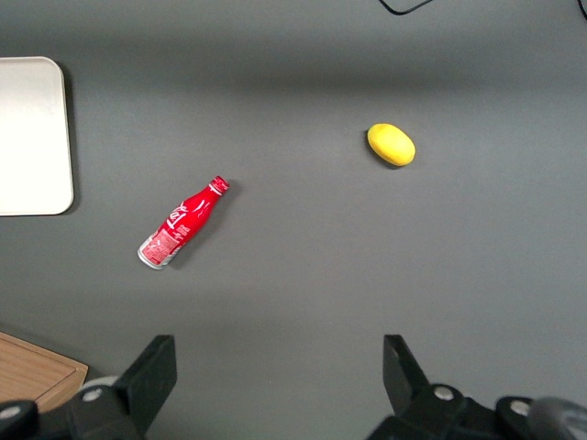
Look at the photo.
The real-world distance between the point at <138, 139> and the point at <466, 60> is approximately 52.5 cm.
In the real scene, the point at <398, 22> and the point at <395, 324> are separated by 48.8 cm, point to point.
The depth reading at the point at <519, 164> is 58.5 cm.
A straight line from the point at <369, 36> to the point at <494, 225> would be 36.2 cm long.
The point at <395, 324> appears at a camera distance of 62.5 cm.
